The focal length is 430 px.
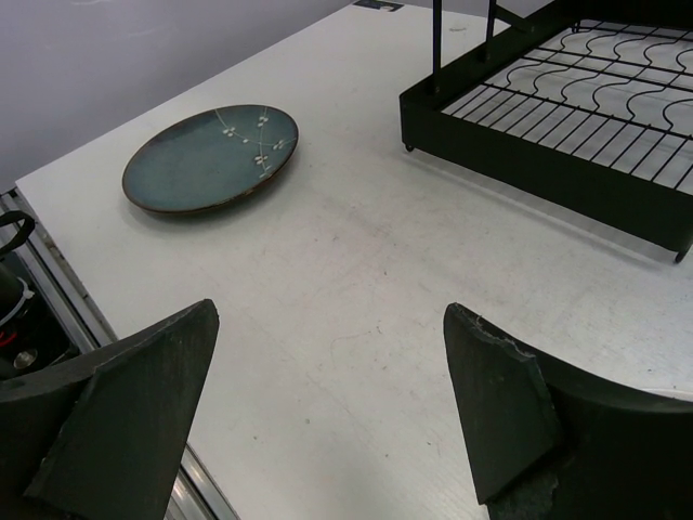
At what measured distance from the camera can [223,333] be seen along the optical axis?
0.357 metres

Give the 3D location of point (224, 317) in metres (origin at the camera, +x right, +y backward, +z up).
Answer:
(-0.106, -0.368, -0.045)

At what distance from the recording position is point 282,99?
616mm

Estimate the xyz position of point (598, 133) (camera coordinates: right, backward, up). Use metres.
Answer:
(0.259, -0.432, 0.137)

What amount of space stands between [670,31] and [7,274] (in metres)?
0.811

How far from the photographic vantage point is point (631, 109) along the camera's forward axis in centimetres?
44.5

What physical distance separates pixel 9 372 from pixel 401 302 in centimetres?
33.7

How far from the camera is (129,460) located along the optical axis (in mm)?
91

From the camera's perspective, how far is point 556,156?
1.091 feet

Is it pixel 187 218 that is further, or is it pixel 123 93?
pixel 123 93

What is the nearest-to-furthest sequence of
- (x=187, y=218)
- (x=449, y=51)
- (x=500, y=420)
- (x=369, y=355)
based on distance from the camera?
(x=500, y=420) < (x=369, y=355) < (x=187, y=218) < (x=449, y=51)

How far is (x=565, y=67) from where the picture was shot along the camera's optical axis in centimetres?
52.2

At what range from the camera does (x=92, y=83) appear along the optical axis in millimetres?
649

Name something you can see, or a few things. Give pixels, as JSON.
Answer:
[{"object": "black wire rack", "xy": [541, 163]}]

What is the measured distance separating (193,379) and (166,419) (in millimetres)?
19

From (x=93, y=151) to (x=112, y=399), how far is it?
64.6 cm

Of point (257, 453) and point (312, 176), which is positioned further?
point (312, 176)

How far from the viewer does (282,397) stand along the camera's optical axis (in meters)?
0.310
